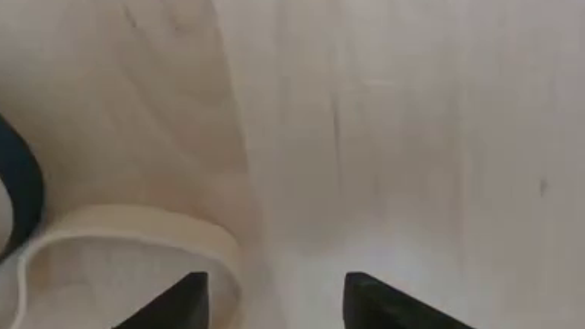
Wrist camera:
### Depth reading at the point at <246, 81> (metres)? Roughly is fine. Leave out the unit.
0.11

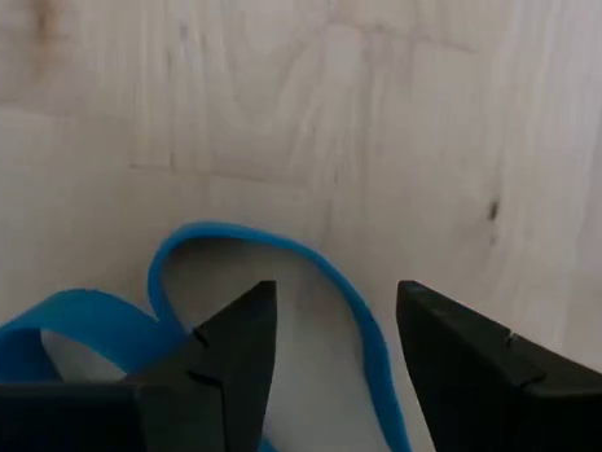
### Depth reading at the point at <141, 395> (metres)? Roughly is fine. Leave out the unit.
0.04

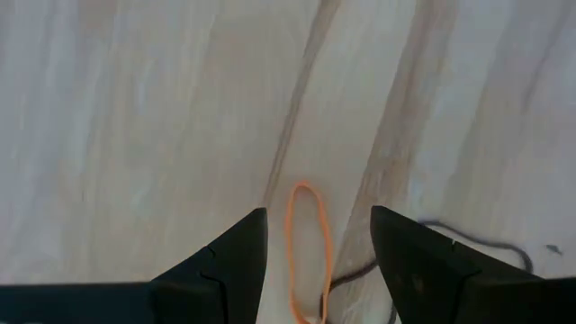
### Depth reading at the point at <130, 101> (metres)? Roughly is fine. Leave out the unit.
0.15

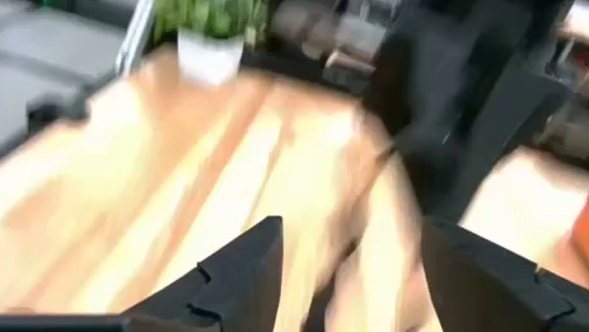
### Depth reading at the point at <180, 115> (metres)? Roughly is fine. Leave out the unit.
0.49

